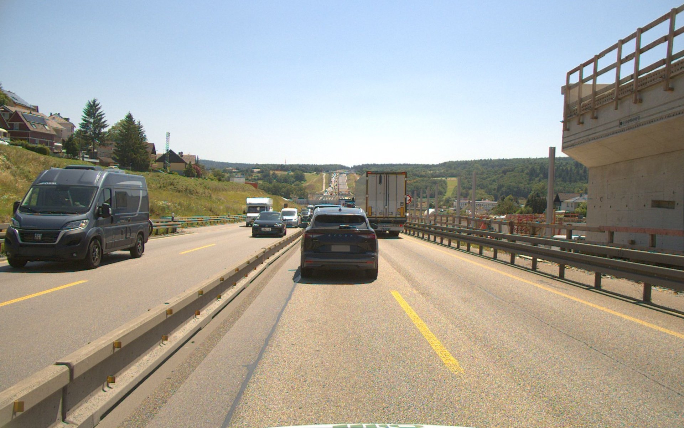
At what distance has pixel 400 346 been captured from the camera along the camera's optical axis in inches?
259

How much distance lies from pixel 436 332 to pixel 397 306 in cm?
196

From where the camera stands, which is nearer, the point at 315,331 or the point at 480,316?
the point at 315,331

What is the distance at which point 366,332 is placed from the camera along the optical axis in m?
7.39

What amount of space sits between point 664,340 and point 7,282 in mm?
11884

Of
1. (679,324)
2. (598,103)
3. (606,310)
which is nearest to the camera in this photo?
(679,324)

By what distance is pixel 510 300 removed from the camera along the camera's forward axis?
10.4 metres

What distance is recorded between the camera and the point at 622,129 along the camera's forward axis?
17.5 metres

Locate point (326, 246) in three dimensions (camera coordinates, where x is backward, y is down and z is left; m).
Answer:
(-12.52, 0.75, 0.45)

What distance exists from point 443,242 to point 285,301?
21.6 m

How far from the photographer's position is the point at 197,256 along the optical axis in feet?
62.3

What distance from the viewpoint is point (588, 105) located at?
1996 centimetres

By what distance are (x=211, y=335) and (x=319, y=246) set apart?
5.56m

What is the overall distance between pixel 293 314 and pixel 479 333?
2804 mm

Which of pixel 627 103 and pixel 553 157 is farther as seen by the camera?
pixel 553 157

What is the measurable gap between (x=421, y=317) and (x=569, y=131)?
606 inches

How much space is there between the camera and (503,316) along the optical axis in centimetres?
866

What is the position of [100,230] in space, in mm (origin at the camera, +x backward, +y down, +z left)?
(-14845, 486, 6381)

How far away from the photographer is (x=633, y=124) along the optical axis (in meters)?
16.8

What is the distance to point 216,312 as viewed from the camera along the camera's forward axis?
8162 millimetres

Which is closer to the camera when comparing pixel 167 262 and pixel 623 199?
pixel 167 262

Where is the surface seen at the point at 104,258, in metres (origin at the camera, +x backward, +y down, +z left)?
(-15.05, 1.21, 6.36)

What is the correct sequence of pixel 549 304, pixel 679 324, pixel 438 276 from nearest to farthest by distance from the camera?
pixel 679 324, pixel 549 304, pixel 438 276
